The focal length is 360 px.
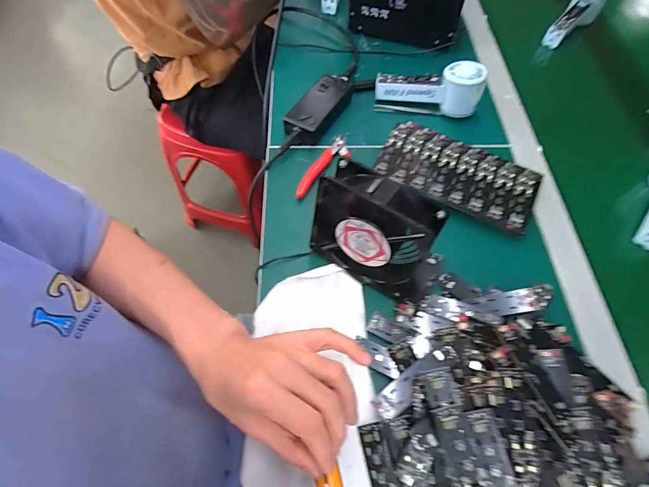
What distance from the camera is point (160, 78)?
31.73 inches

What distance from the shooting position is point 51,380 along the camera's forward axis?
0.248 meters

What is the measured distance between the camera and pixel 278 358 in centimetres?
27.3

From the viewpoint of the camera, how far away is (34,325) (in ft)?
0.801

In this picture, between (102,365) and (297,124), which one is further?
(297,124)

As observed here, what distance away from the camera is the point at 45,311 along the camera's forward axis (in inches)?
9.94

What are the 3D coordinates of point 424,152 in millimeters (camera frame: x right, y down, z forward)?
(134, -122, 481)

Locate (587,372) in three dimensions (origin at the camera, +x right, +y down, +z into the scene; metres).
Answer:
(0.265, 0.130, 0.360)

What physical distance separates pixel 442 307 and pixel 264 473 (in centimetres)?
23.5

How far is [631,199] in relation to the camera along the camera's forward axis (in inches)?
20.79

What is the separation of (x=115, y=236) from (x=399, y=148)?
355 mm

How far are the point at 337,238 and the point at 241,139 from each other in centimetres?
57.1

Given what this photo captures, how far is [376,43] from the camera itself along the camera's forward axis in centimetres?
63.5

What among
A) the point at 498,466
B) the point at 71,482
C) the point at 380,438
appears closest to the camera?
the point at 71,482

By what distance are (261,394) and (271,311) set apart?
0.149 meters

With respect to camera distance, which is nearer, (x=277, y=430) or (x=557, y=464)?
(x=277, y=430)

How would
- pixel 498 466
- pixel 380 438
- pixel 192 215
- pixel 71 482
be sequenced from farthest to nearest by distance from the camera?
pixel 192 215
pixel 380 438
pixel 498 466
pixel 71 482

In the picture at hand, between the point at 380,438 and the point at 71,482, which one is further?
the point at 380,438

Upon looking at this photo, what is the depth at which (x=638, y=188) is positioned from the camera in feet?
1.714

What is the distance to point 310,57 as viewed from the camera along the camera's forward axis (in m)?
0.609

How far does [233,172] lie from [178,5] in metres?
0.402

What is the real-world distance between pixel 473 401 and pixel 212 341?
0.753 ft

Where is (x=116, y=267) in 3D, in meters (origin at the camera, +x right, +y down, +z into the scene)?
(-0.195, 0.023, 0.335)
